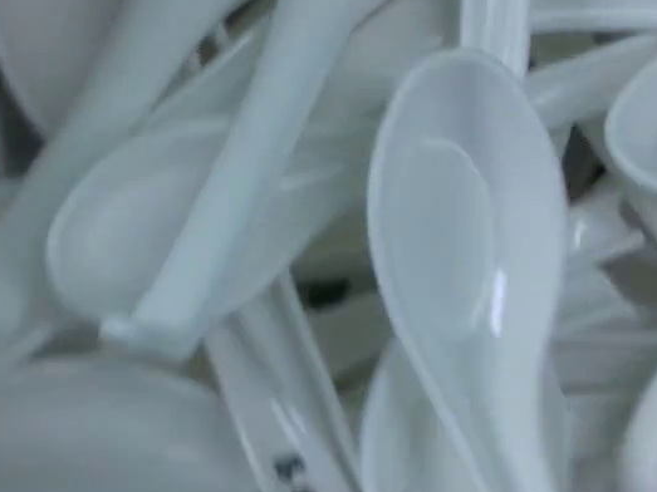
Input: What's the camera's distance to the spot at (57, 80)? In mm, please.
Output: About 230 millimetres
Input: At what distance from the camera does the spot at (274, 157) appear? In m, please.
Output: About 0.214 metres
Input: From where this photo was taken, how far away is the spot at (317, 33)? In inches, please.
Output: About 8.9 inches
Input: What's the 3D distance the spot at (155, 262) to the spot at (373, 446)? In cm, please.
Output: About 5.8 centimetres
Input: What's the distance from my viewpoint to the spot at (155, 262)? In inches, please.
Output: About 7.8 inches
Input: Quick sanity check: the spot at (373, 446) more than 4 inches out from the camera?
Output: Yes
